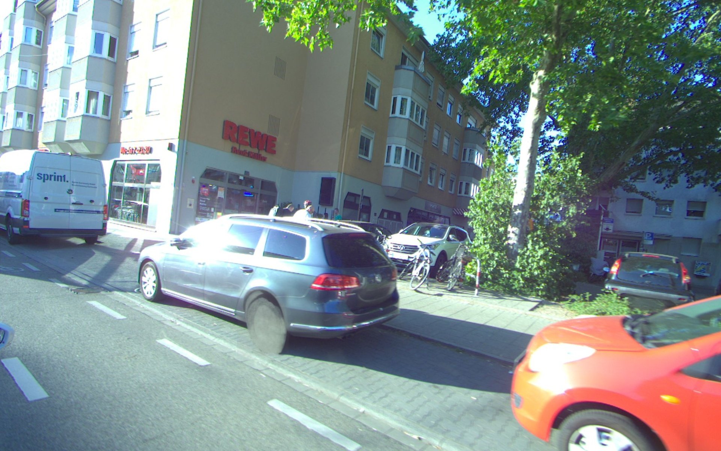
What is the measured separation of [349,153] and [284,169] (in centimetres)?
354

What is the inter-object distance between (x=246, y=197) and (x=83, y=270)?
1435cm

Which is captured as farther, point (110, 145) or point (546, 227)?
point (110, 145)

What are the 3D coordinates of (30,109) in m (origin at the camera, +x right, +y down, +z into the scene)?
(-22.68, -8.29, 25.33)

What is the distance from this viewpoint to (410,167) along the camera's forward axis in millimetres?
23401

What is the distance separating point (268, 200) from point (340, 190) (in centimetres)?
490

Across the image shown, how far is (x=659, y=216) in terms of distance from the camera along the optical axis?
1187 inches

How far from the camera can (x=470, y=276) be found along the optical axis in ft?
27.6

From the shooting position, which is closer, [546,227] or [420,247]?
[420,247]

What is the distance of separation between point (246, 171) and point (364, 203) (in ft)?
21.5

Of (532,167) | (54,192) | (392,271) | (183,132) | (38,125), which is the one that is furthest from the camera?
(38,125)

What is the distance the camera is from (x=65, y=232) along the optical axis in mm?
10167

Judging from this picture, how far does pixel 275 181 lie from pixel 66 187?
9.72 m

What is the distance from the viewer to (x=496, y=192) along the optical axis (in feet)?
37.1

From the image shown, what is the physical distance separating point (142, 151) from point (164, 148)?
172cm

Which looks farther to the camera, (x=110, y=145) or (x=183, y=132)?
(x=110, y=145)

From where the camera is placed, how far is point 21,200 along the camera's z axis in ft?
31.4

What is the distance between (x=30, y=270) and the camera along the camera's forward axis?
7337mm

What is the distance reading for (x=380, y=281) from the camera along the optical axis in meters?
4.44

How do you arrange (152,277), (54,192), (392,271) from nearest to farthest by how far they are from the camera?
(392,271), (152,277), (54,192)

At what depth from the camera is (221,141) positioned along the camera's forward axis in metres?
16.3

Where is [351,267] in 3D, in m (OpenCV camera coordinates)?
(-0.14, 0.40, 4.88)

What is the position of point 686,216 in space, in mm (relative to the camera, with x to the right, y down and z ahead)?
(25605, -1461, 29249)
